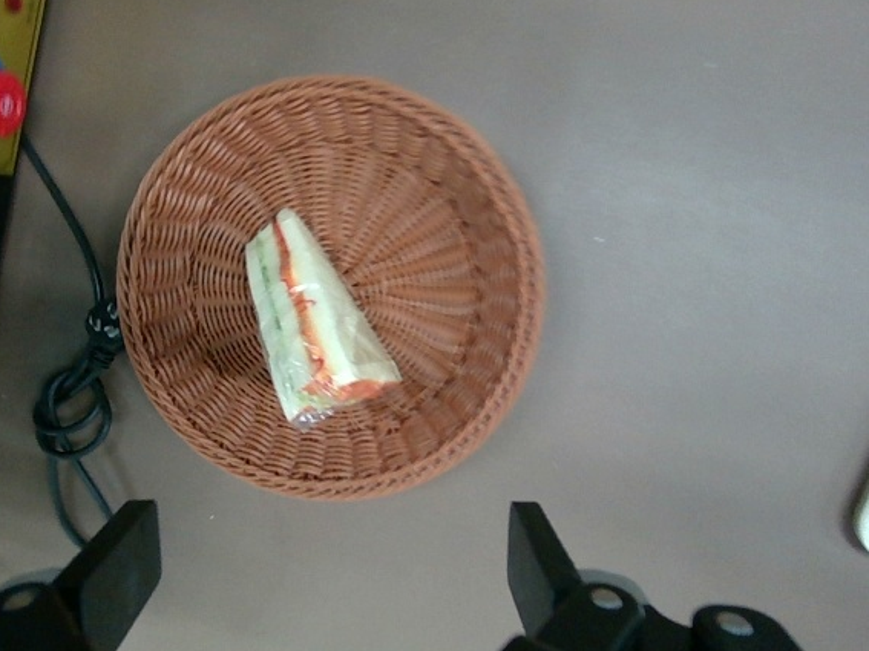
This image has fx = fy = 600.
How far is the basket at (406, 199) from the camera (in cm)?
40.9
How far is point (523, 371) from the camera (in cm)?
40.5
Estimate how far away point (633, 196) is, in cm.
43.6
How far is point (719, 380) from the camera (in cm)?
45.7
